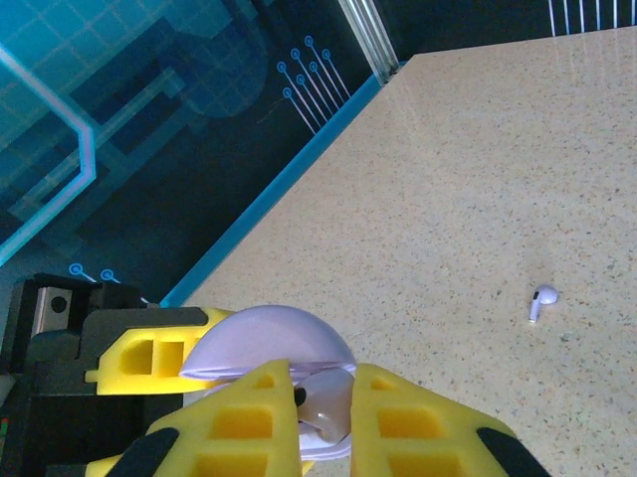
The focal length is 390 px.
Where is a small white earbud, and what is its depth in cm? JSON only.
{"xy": [323, 395], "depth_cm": 8.5}
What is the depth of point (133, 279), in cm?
62.5
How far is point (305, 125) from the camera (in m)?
0.741
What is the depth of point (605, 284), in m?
0.301
